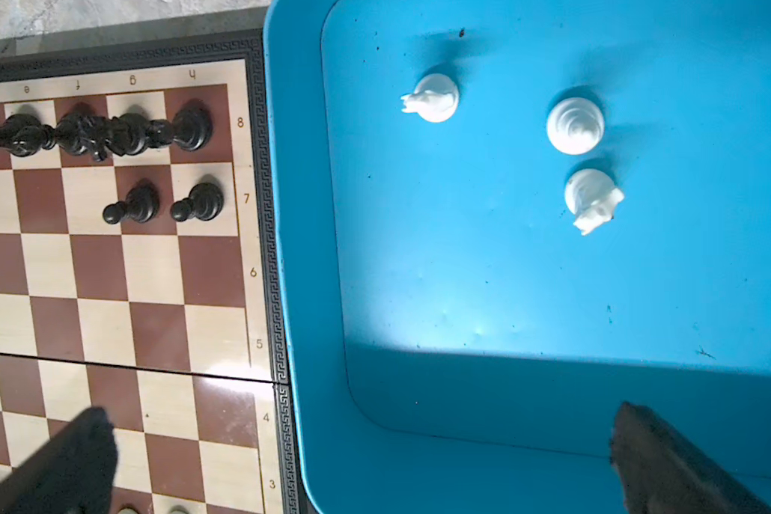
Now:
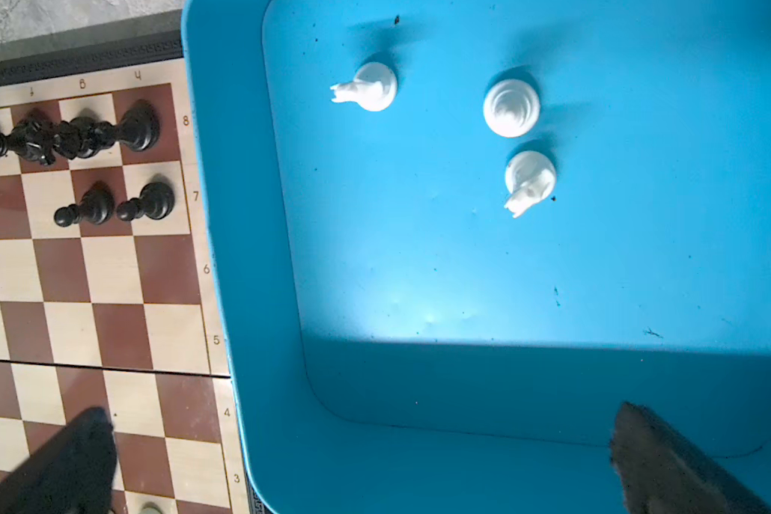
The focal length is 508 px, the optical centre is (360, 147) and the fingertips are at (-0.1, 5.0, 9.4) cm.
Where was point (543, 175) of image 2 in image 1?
[614, 195]
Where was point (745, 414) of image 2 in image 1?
out of view
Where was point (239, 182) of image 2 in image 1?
[302, 187]
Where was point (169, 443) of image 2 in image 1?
[203, 446]
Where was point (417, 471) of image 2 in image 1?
[465, 483]
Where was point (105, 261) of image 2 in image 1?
[146, 260]
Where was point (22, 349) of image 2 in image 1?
[50, 346]
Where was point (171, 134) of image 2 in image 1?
[224, 135]
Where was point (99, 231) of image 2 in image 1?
[142, 229]
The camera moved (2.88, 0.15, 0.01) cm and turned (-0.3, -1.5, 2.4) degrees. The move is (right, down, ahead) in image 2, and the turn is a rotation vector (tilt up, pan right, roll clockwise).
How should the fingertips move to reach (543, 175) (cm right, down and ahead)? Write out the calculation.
In image 1: (614, 195)
Lens distortion: small
With the camera's turn undone = (614, 195) rotated by (0.3, 1.5, -2.4) degrees = (632, 182)
Shift in x = 632 − 543 = 89 px
Pixels from centre = 632 − 360 = 272 px
Depth = (focal length × move right − pixels from centre × move ahead) ÷ shift = (508 × 2.88 − 272 × 0.01) ÷ 89 = (1463.04 − 2.72) ÷ 89 = 1460.32 ÷ 89 = 16.4 cm
Right of the camera = (x − centre x) × depth ÷ focal length = (543 − 360) × 16.4 ÷ 508 = 5.9 cm
Down from the camera = (y − centre y) × depth ÷ focal length = (175 − 147) × 16.4 ÷ 508 = 0.9 cm
From the fingertips = (right, down, depth) − fingertips = (5.9, 0.9, 16.4) − (-0.1, 5.0, 9.4) = (6.0, -4.1, 7.0) cm
Between the fingers? no
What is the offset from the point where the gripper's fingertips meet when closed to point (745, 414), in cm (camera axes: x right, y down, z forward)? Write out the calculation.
In image 1: out of view, so can't triangulate
Depth ≈ 17.8 cm
Right of the camera ≈ 13.5 cm
Down from the camera ≈ 8.8 cm
From the fingertips = (right, down, depth) − fingertips = (13.5, 8.8, 17.8) − (-0.1, 5.0, 9.4) = (13.6, 3.8, 8.4) cm
Between the fingers? no
